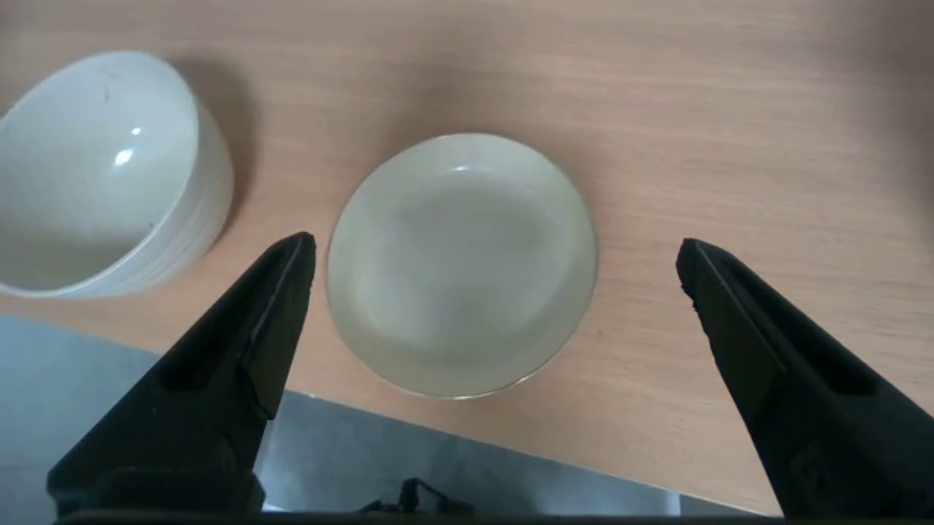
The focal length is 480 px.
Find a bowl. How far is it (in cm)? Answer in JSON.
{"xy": [101, 168], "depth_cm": 32.2}
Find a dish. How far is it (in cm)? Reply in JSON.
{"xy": [461, 263], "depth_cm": 28.3}
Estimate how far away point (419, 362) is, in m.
0.257
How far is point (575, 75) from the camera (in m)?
0.309
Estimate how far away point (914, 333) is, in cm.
22.7
